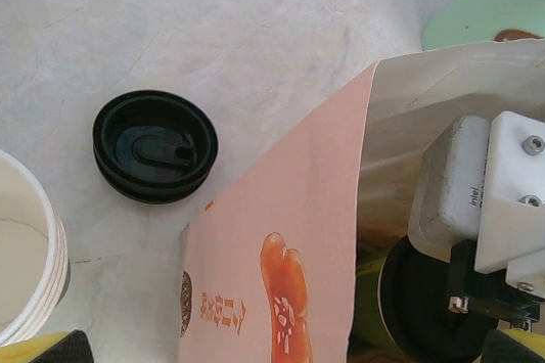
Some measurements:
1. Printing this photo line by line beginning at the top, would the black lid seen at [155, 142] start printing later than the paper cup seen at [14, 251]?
no
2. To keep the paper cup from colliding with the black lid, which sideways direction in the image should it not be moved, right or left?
right
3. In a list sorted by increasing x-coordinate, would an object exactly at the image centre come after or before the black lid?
after
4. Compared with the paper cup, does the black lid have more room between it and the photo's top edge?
no
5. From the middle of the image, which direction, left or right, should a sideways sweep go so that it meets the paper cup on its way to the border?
left
